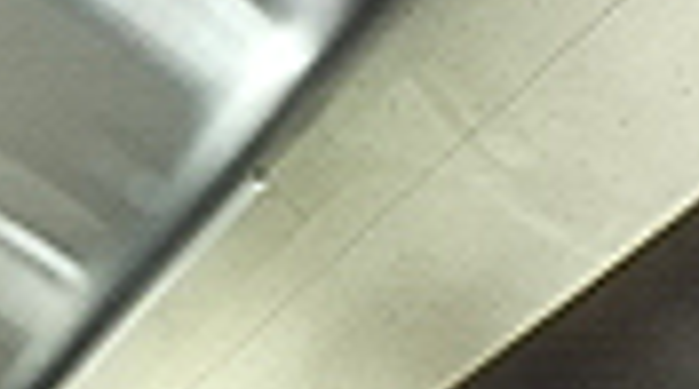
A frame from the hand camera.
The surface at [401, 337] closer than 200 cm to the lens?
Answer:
Yes
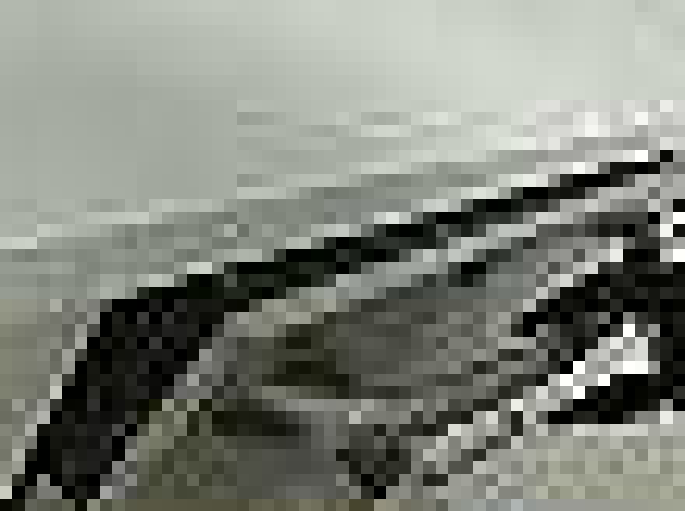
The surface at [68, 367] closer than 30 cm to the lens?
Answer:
No
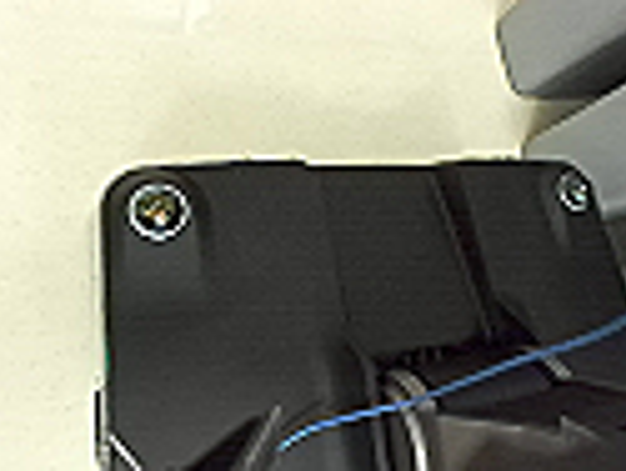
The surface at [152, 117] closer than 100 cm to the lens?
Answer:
Yes
